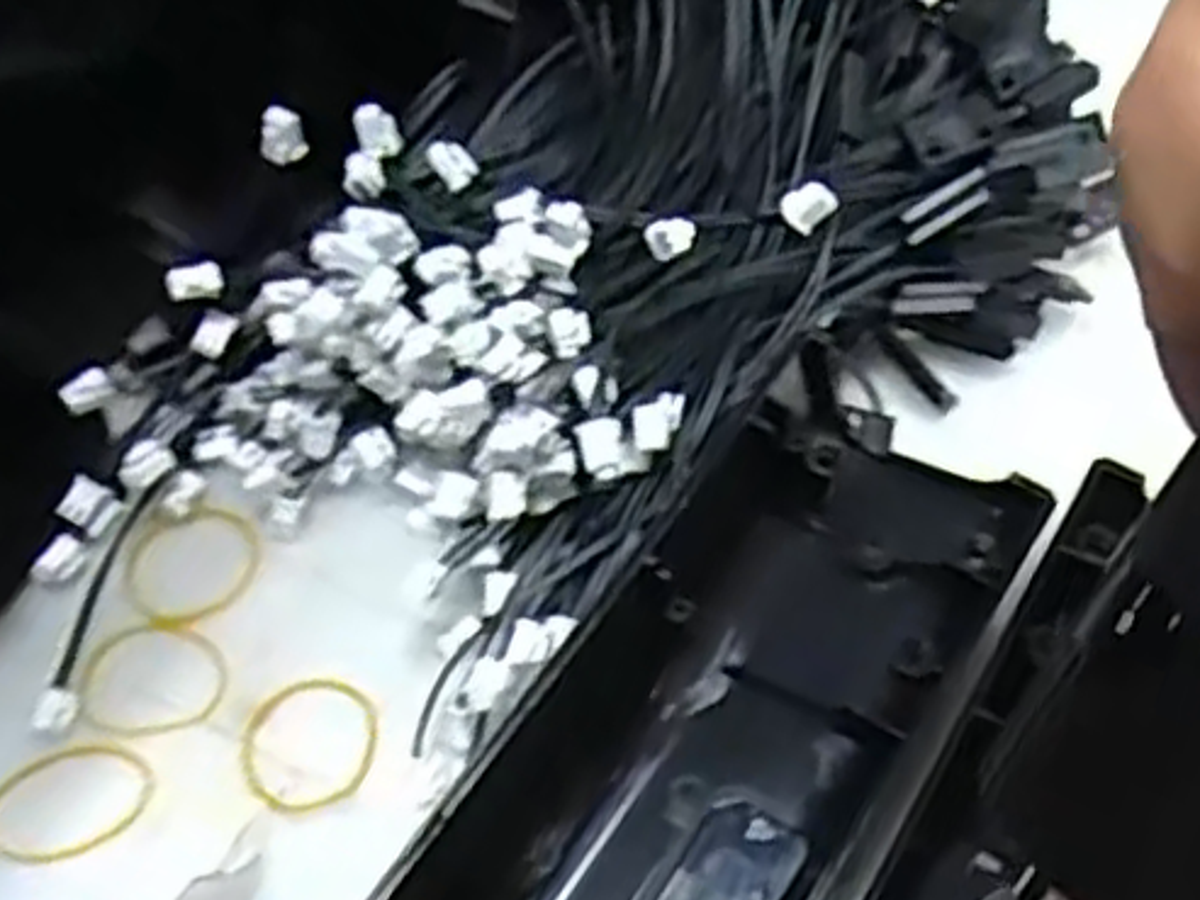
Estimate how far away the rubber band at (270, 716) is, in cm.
30.1
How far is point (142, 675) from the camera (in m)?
0.304
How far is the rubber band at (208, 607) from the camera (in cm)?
32.1
